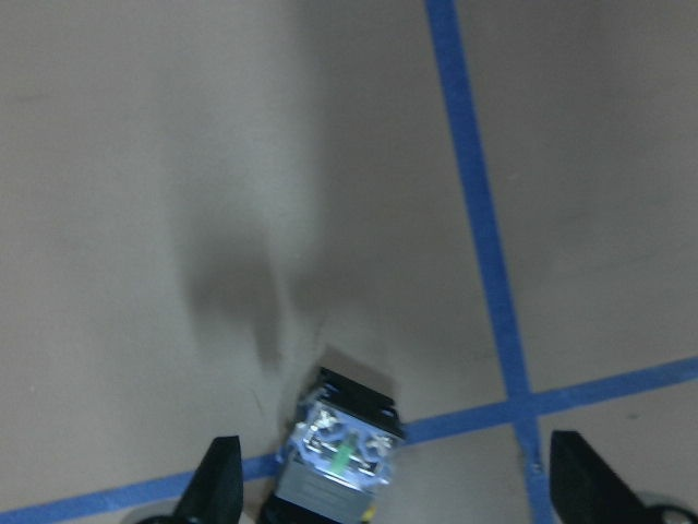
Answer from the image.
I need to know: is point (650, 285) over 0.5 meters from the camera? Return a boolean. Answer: False
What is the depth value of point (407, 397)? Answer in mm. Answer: 202
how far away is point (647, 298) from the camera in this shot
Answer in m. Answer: 0.195
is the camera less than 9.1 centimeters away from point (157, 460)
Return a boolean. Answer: False
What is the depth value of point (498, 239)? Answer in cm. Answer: 18.8
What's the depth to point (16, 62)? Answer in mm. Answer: 171
